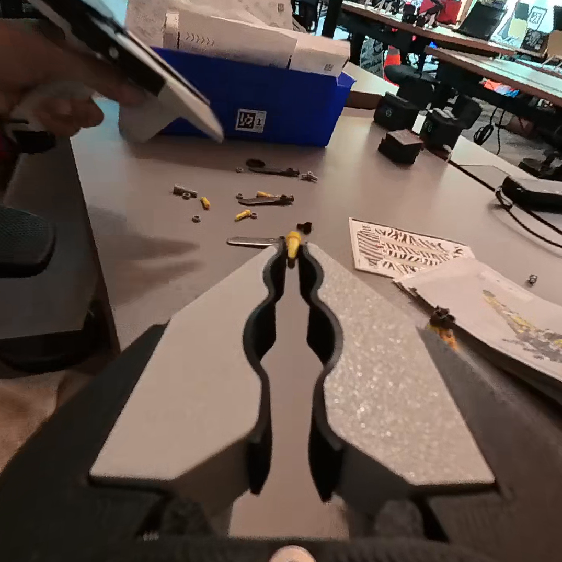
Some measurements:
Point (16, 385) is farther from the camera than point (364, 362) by 201 millimeters.
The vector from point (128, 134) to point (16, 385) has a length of 198 millimeters.
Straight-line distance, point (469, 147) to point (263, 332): 868 millimeters.
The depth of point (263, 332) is 103 millimeters.
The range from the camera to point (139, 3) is 537 millimeters.
